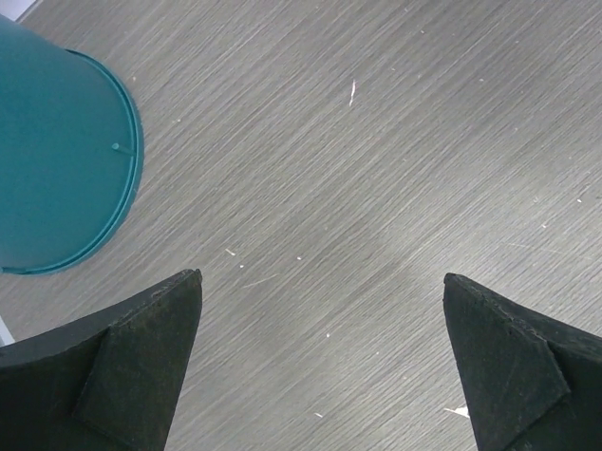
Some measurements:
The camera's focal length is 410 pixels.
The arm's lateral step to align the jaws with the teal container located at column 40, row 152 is 22 cm to the left.
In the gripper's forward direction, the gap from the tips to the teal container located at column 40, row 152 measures 16 cm.
